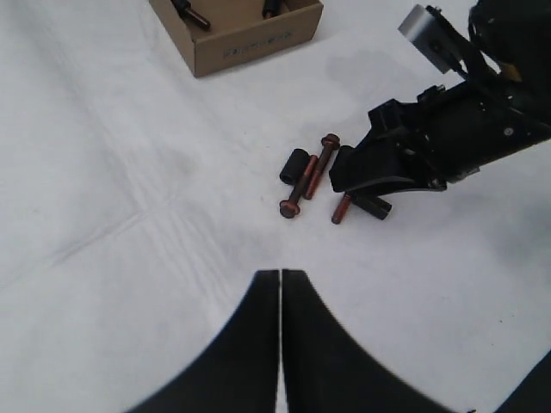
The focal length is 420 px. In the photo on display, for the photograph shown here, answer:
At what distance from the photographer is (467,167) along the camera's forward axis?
29.9 cm

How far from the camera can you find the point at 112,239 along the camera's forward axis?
0.364 metres

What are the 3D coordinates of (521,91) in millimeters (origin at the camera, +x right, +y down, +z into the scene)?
(145, -57, 255)

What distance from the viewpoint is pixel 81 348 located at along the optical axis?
0.327 m

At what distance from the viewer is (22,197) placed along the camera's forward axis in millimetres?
366

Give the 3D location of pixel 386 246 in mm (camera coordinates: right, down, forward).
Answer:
(105, 56, 406)

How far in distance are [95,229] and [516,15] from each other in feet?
1.109

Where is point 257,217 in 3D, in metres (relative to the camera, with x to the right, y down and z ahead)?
(-0.017, 0.027, 0.395)

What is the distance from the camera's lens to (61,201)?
0.370 metres

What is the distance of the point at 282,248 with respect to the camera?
1.271 ft

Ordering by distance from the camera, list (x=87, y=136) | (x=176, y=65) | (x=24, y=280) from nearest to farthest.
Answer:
1. (x=24, y=280)
2. (x=87, y=136)
3. (x=176, y=65)

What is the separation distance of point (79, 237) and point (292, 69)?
27.7 centimetres

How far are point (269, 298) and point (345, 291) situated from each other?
299 mm

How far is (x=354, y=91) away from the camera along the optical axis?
47.6 centimetres

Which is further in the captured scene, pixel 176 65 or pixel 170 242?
pixel 176 65

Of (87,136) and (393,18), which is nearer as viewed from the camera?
(87,136)

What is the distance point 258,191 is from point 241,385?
0.342 meters

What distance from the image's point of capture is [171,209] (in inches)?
15.09

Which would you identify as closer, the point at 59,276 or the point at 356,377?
the point at 356,377

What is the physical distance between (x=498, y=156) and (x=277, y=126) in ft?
0.704

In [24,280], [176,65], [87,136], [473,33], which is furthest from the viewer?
[176,65]

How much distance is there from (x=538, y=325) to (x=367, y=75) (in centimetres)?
30.6

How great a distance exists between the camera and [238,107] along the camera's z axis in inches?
17.33
